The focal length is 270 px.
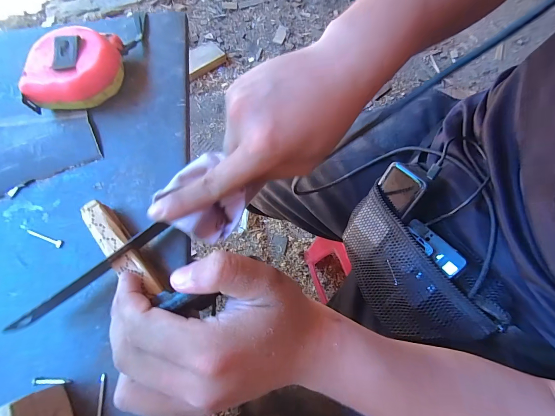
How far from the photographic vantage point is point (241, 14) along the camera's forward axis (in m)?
1.308

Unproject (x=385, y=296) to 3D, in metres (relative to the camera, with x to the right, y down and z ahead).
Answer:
(0.129, 0.106, 0.324)

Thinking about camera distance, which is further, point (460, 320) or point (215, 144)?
point (215, 144)

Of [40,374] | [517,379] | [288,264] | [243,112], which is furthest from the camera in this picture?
[288,264]

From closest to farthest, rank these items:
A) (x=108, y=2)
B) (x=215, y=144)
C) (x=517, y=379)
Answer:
(x=517, y=379)
(x=215, y=144)
(x=108, y=2)

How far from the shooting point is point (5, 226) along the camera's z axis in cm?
21.6

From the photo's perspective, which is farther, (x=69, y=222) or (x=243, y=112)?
(x=69, y=222)

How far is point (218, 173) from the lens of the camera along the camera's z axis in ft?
0.571

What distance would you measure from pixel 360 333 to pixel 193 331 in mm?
118

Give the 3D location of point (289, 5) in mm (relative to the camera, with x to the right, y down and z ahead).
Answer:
(58, -976, 1309)

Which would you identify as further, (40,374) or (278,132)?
(40,374)

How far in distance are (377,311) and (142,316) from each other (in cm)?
27.4

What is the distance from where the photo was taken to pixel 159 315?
14.8 cm

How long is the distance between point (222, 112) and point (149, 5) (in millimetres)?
711

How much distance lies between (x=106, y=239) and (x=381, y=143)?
35.9 centimetres

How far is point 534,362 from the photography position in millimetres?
276

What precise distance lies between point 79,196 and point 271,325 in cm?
18.7

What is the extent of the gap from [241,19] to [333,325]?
1.501 metres

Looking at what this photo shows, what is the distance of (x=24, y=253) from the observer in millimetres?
209

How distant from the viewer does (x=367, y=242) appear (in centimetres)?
34.5

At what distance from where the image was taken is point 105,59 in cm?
21.9

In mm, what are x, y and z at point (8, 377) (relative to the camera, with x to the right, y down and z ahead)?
(-182, 115, 184)

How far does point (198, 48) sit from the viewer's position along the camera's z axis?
1217 millimetres
